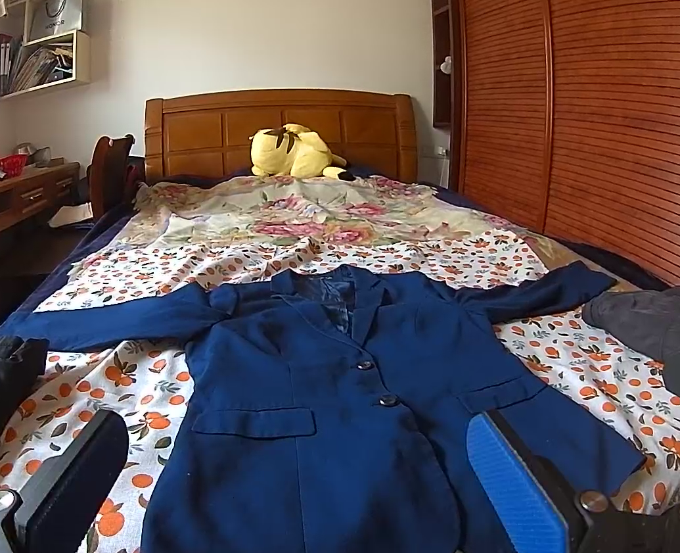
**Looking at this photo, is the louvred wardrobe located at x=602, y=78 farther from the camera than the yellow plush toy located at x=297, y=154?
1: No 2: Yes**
1

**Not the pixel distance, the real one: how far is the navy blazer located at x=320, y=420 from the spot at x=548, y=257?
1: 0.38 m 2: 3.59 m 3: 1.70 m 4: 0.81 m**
4

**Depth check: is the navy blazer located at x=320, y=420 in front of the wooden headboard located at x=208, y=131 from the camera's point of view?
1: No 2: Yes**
2

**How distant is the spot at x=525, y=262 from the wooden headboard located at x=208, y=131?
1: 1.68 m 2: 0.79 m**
1

